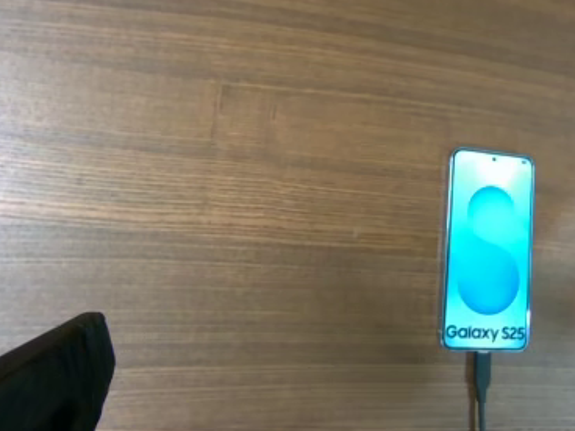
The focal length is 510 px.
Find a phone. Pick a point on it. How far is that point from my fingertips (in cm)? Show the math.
Where the fingertips would meet: pixel (357, 340), depth ≈ 9.5 cm
Phone: pixel (491, 175), depth ≈ 38.4 cm
Forward = object depth - fingertip depth = 38.4 - 9.5 = 28.9 cm
Right of the fingertips ≈ 9.9 cm
Down from the fingertips ≈ -2.2 cm
Straight-line distance = sqrt(forward^2 + right^2 + down^2) = sqrt(28.9^2 + 9.9^2 + (-2.2)^2) = 30.6 cm
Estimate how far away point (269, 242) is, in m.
0.340
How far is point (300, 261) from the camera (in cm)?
34.4
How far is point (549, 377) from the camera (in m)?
0.386
